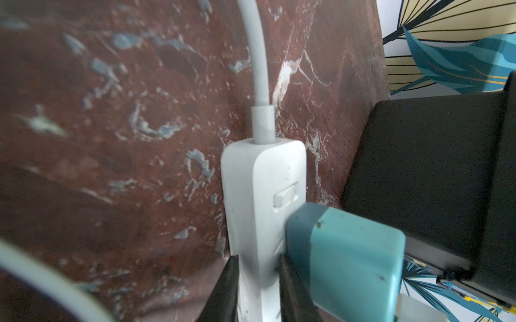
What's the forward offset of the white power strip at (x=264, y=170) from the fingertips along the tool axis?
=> 0.6cm
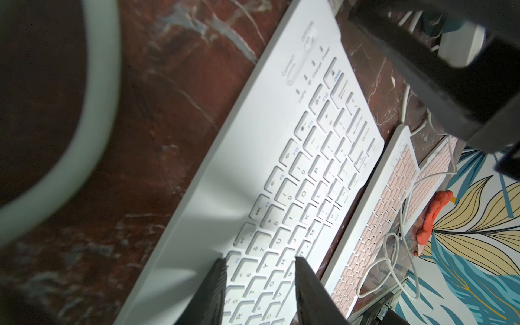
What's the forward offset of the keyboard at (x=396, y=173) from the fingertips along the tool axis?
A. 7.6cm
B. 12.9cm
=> B.
